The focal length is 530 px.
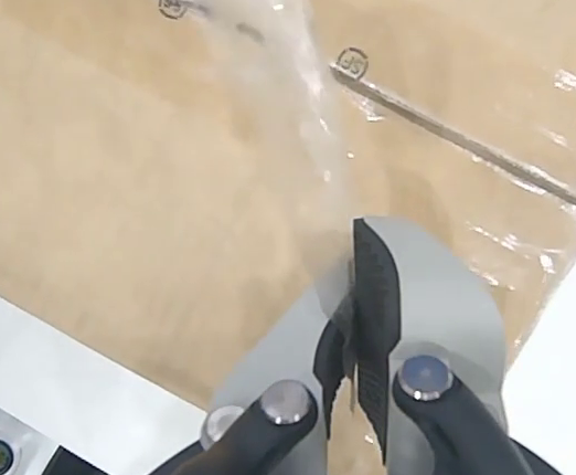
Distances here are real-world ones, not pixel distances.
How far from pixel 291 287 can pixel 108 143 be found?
0.077 m

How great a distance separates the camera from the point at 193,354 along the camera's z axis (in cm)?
18.7

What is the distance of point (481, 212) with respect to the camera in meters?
0.161

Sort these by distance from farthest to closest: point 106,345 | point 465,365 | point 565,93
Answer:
point 106,345 → point 565,93 → point 465,365

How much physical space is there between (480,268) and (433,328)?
80 mm

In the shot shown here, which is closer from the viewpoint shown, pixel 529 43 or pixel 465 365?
pixel 465 365

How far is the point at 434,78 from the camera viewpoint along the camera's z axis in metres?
0.161

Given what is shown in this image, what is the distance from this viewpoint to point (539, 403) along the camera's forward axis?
308mm

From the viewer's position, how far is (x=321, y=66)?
168 mm

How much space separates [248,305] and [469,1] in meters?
0.120

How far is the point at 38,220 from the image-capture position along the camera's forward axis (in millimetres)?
194

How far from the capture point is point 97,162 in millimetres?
187

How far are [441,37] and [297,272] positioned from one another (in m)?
0.088

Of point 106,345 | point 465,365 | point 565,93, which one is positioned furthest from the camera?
point 106,345

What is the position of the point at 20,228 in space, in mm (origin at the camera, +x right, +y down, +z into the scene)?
(-90, -2, 195)

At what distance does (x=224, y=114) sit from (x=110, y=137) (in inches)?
1.53

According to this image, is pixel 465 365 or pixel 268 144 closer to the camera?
pixel 465 365

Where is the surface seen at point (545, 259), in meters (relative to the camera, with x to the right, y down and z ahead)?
(0.080, 0.008, 0.158)

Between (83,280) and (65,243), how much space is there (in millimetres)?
14

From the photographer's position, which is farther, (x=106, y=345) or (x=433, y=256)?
(x=106, y=345)

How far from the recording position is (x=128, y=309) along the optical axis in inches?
7.48

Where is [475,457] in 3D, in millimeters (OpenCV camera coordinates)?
(25, 30, 70)

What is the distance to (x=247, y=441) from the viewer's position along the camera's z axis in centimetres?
8.0
